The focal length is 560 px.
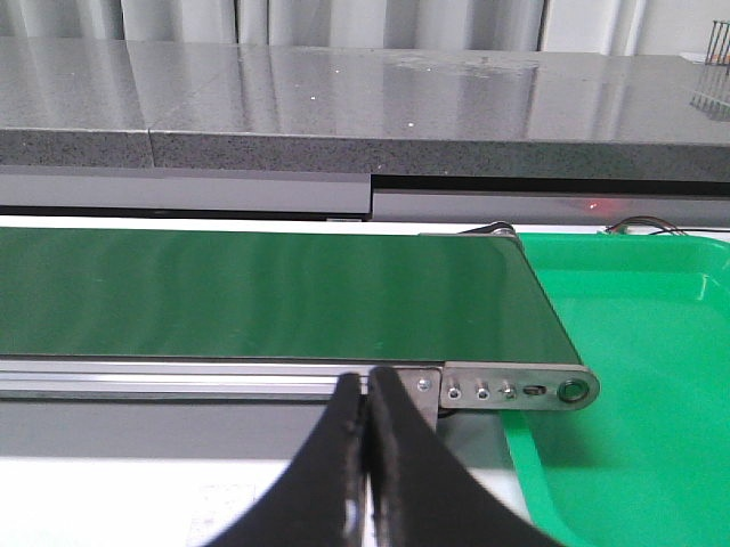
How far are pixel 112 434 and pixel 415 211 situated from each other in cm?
37.9

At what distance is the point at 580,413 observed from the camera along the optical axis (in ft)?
1.17

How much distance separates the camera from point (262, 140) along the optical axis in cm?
55.6

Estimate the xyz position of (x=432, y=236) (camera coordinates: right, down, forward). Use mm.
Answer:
(54, -18, 420)

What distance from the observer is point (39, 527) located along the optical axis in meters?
0.28

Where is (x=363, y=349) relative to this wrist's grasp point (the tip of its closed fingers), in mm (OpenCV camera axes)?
(-2, 16, 183)

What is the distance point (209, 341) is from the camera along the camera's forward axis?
30.3cm

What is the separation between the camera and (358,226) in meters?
0.60

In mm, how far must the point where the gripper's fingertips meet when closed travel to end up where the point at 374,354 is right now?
181

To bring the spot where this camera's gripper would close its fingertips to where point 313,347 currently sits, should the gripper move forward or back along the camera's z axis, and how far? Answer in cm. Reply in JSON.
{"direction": "forward", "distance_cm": 18.5}

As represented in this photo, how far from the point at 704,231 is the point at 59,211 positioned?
0.69m

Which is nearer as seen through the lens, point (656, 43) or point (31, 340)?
point (31, 340)

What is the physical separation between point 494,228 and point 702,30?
3.002 feet

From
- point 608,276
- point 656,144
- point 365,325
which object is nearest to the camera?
point 365,325

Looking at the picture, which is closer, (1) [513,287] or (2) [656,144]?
(1) [513,287]

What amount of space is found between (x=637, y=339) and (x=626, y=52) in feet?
2.74

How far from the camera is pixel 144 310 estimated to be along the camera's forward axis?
0.33 metres

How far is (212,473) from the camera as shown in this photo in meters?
0.31

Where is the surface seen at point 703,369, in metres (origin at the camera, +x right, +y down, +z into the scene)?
(0.240, 0.077, 0.398)

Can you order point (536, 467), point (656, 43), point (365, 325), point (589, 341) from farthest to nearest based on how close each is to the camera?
point (656, 43), point (589, 341), point (365, 325), point (536, 467)

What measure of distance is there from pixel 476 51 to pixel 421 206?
1.809ft

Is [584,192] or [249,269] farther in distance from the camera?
[584,192]

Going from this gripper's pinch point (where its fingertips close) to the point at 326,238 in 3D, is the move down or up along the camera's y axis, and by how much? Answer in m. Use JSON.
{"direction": "up", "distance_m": 0.048}

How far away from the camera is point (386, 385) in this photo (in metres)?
0.10

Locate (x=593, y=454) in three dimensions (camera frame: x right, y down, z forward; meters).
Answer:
(0.134, 0.112, 0.327)

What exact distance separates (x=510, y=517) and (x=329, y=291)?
0.948 ft

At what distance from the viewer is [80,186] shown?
0.59 m
